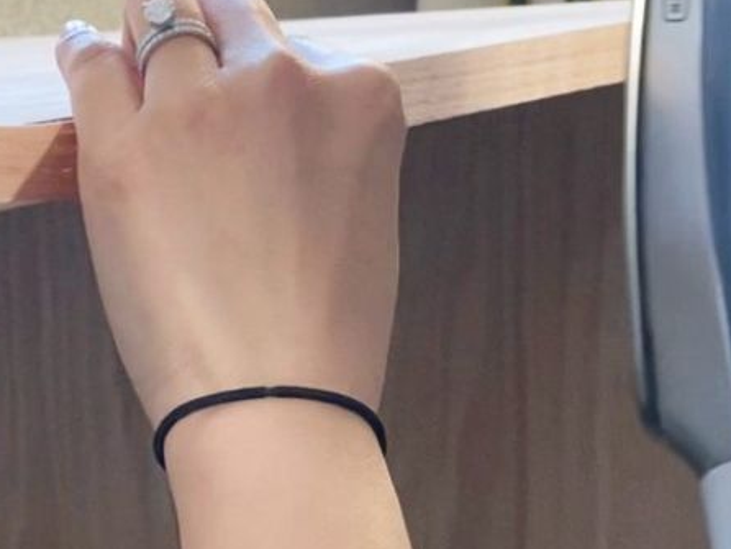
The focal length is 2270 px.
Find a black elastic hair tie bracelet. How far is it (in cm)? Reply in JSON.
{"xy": [266, 394], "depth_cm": 59.0}
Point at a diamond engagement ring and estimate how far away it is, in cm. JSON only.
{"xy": [169, 28], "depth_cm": 61.6}
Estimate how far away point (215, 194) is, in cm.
59.8
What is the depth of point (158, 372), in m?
0.60
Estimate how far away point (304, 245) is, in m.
0.61
